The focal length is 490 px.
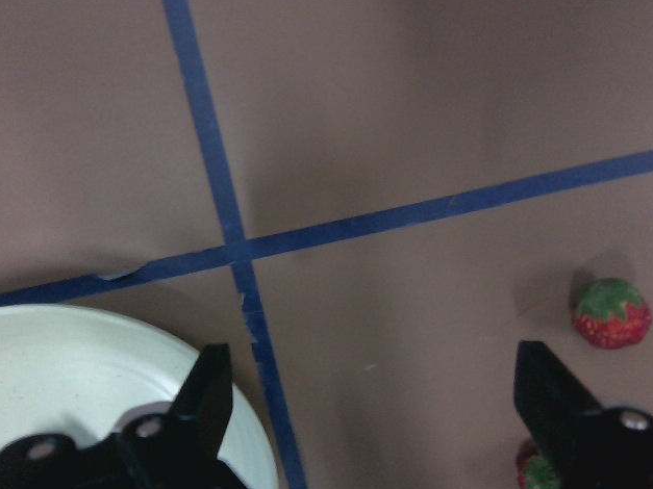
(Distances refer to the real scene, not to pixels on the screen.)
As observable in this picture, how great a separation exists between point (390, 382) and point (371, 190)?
0.099 m

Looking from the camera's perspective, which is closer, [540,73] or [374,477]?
[540,73]

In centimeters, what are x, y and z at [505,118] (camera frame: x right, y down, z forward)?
(7.9, -5.6, 21.2)

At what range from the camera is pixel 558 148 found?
0.217 metres

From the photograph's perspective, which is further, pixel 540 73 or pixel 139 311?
pixel 139 311

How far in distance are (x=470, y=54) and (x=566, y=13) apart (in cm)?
4.3

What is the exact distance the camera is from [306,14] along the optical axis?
7.70 inches

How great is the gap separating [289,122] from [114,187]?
8.1 cm

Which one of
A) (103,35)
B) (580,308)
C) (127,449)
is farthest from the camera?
(580,308)

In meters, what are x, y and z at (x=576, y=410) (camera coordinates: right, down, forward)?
(0.056, 0.037, 0.108)

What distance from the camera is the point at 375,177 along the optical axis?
0.217m

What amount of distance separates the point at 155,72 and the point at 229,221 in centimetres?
6.8

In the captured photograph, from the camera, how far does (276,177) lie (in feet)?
0.704

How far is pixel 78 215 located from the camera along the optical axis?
21.5 centimetres

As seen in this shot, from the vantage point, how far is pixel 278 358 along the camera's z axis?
0.240m

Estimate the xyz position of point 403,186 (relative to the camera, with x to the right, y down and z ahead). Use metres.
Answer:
(0.035, -0.026, 0.219)

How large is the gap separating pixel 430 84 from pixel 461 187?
48mm

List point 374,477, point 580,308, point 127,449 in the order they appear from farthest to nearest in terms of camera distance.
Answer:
1. point 374,477
2. point 580,308
3. point 127,449

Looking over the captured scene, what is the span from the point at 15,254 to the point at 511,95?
0.229 m

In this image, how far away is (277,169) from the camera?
0.213 metres

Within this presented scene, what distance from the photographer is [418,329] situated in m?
0.240

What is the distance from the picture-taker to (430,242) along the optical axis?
22.7cm

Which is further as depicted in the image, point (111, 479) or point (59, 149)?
point (59, 149)
